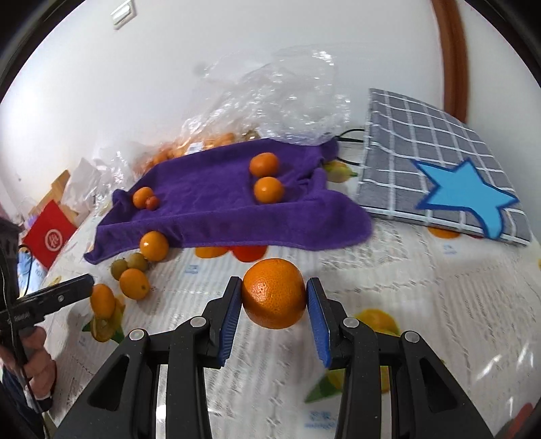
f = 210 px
The distance between the camera and the blue star located at (x=447, y=175) comes out to 7.5 inches.
As far as I can tell, the spot at pixel (x=221, y=243) is 8.1 inches from the camera.
Measured from the camera, the farther of the spot at pixel (x=305, y=353) and the spot at pixel (x=258, y=163) is the spot at pixel (x=258, y=163).
Between the spot at pixel (x=127, y=253) and the spot at pixel (x=375, y=107), the one closer to the camera is the spot at pixel (x=127, y=253).
